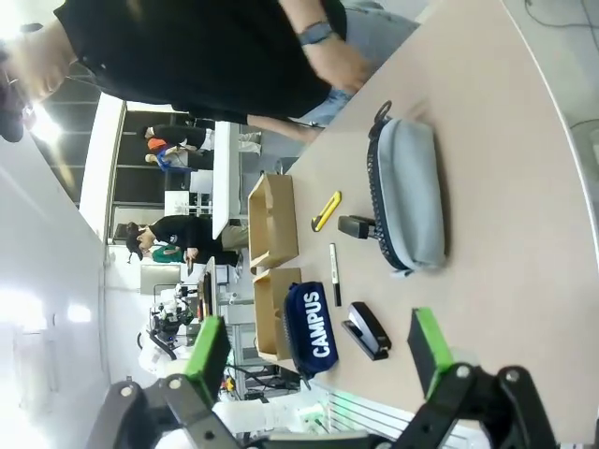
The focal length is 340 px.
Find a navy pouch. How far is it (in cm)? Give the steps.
Pixel: (313, 327)
Endpoints: (298, 283), (318, 373)
Span in the image = sqrt((318 - 298)^2 + (373 - 283)^2) = 92 px
Real span ≈ 20.8 cm
Distance from the camera = focal length * real span / span in the image = 340 * 20.8 / 92 = 76.9 cm
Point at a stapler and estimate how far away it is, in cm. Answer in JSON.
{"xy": [367, 329], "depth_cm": 55.2}
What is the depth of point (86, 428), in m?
3.15
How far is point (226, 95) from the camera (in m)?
0.72
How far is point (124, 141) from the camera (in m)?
5.18
